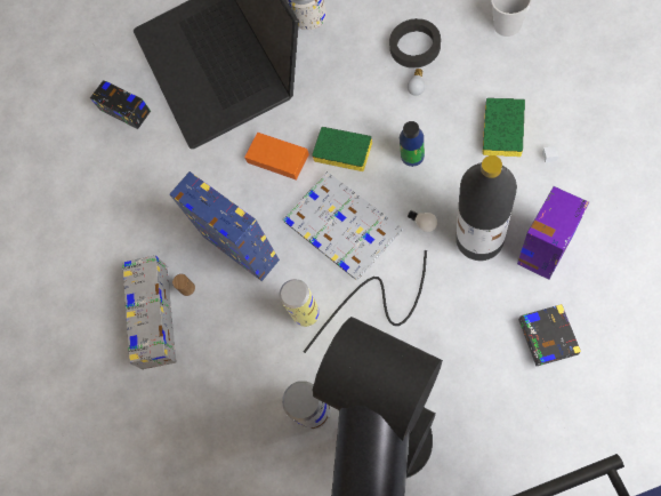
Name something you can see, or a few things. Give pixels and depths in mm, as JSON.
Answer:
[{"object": "can", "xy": [299, 302], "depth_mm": 1254}, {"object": "cup", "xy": [509, 4], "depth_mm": 1526}, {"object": "box", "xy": [120, 104], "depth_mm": 1545}]

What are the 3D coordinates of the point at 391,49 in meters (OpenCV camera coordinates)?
(0.126, -0.414, 1.539)

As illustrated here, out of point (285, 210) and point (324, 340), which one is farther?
point (285, 210)

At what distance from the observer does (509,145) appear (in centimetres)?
142.1

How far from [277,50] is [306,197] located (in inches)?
12.27

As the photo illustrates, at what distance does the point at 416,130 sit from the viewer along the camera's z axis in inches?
53.68

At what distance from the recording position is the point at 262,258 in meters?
1.355

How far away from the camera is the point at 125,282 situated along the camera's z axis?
54.49 inches

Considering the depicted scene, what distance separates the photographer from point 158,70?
1.613m

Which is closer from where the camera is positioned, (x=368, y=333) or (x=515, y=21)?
(x=368, y=333)

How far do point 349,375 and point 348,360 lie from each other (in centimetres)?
1.5

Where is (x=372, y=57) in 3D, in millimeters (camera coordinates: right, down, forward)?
(89, -404, 1564)

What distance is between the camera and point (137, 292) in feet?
4.508

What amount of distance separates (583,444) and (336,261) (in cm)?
53.3

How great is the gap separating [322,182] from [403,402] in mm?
772

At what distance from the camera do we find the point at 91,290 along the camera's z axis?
1.460 m

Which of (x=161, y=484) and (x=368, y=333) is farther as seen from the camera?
(x=161, y=484)

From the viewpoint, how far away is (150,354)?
1328mm
